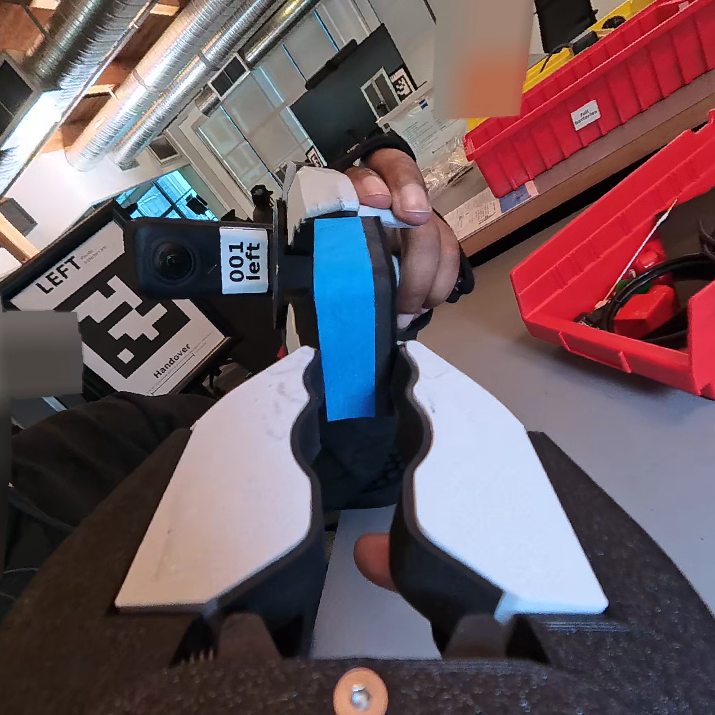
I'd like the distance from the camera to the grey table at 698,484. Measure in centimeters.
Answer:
Maybe 30.0 centimeters.
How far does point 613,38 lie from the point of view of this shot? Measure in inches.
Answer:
That's 36.2 inches.
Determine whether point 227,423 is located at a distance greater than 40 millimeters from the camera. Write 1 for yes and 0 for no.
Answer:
1
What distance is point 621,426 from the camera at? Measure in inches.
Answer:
It's about 14.7 inches away.
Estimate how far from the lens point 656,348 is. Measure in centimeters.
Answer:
Roughly 34.6 centimeters.
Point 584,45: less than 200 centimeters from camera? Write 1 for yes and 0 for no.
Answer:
1
